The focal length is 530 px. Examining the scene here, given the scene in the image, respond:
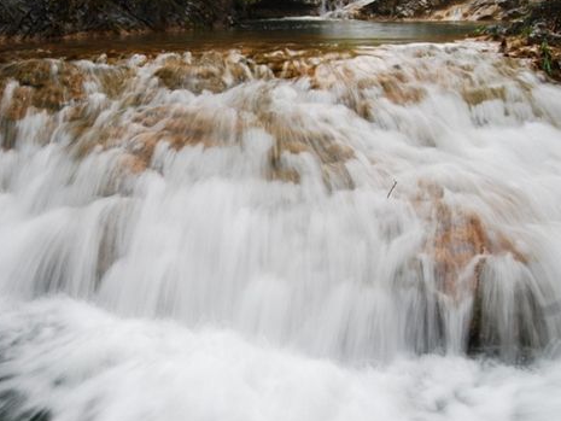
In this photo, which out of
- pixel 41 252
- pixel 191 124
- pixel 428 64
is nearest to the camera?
pixel 41 252

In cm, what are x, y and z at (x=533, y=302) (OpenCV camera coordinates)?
(136, 50, 314)

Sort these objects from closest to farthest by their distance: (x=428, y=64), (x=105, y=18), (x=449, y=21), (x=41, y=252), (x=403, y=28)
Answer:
(x=41, y=252) < (x=428, y=64) < (x=105, y=18) < (x=403, y=28) < (x=449, y=21)

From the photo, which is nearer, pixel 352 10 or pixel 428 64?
pixel 428 64

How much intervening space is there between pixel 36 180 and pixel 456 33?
797 centimetres

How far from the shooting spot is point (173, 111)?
462 cm

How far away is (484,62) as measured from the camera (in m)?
5.39

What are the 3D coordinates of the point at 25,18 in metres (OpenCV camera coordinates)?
(-4.06, -3.07, 8.04)

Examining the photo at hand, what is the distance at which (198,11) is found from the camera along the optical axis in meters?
11.1

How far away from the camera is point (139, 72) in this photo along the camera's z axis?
5.21 m

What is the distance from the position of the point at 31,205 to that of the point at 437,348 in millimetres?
3163

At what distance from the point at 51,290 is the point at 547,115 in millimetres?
4263

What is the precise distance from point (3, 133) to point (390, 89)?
138 inches

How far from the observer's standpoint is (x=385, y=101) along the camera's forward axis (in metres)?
4.74

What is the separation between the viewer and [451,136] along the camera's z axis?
459 centimetres

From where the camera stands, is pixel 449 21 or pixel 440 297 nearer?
pixel 440 297

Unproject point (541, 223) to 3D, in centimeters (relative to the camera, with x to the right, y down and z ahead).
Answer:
(161, 8, 362)

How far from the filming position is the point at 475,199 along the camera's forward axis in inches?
143

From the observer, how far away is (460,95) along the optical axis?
4941mm

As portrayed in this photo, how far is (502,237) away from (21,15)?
784 cm

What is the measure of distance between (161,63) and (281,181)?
7.77 ft

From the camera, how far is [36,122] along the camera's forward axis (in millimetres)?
4628
